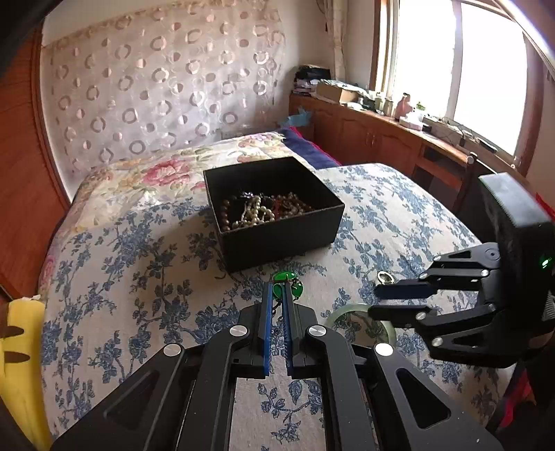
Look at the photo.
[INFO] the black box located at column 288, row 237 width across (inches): 5.6
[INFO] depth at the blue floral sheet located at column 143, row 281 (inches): 7.8
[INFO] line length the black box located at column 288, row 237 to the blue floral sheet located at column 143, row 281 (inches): 6.5
